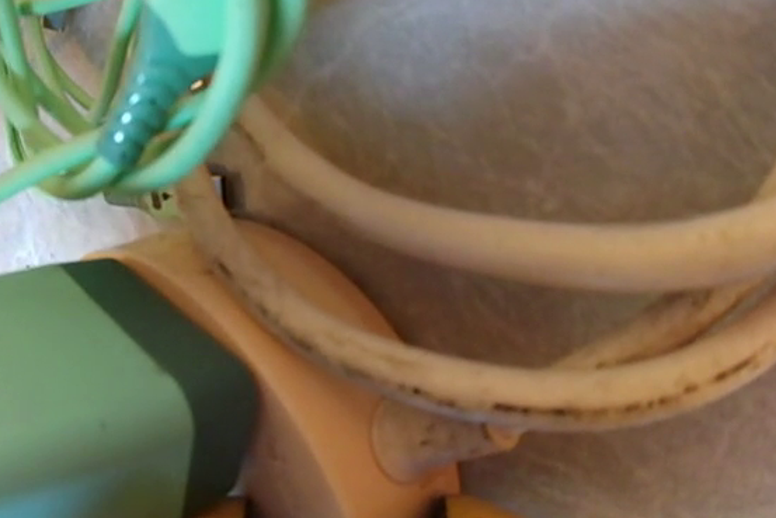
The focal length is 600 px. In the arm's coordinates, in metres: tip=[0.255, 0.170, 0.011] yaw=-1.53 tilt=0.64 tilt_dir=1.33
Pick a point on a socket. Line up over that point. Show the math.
Socket: pixel (327, 409)
Spot straight below the gripper: (363, 501)
Offset right in the picture ≈ -0.002 m
Offset up in the picture ≈ 0.023 m
Picture right, in the arm's axes = (cos(yaw), sin(yaw)) = (cos(-1.53), sin(-1.53)) = (0.041, -0.999)
Picture up, in the arm's axes = (-sin(yaw), cos(yaw)) = (0.999, 0.041)
Move = offset right * picture right + offset up * picture up = -0.002 * (0.041, -0.999) + 0.023 * (0.999, 0.041) = (0.023, 0.003) m
New position = tip + move = (0.255, 0.170) + (0.023, 0.003) = (0.278, 0.173) m
Length of the move = sqrt(0.023^2 + 0.003^2) = 0.023 m
Lined up before the move (within 0.02 m)? 0.023 >= 0.02, so no
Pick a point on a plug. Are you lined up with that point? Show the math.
Plug: pixel (47, 409)
Spot straight below the gripper: (363, 501)
Offset right in the picture ≈ -0.021 m
Offset up in the picture ≈ 0.033 m
Picture right, in the arm's axes = (cos(yaw), sin(yaw)) = (cos(-1.53), sin(-1.53)) = (0.041, -0.999)
Picture up, in the arm's axes = (-sin(yaw), cos(yaw)) = (0.999, 0.041)
Move = offset right * picture right + offset up * picture up = -0.021 * (0.041, -0.999) + 0.033 * (0.999, 0.041) = (0.032, 0.022) m
New position = tip + move = (0.255, 0.170) + (0.032, 0.022) = (0.287, 0.192) m
Length of the move = sqrt(0.032^2 + 0.022^2) = 0.039 m
Lined up (within 0.02 m)? 0.039 >= 0.02, so no
